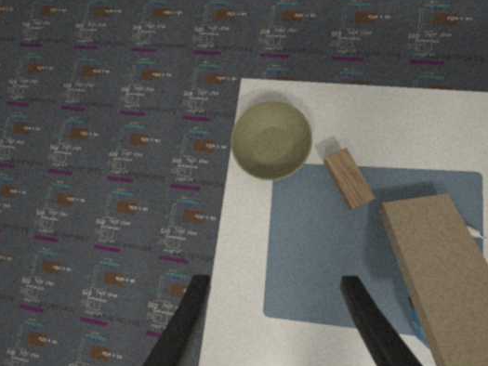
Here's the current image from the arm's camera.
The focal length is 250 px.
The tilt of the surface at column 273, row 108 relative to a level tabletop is 60 deg.
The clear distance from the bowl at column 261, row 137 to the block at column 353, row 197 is 2.4 cm.
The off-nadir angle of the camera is 15 deg.
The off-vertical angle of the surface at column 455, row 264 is 64 deg.
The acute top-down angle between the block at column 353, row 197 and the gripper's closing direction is 63 deg.
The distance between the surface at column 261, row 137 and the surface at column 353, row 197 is 17.4 cm.
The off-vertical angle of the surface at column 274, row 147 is 90 deg.
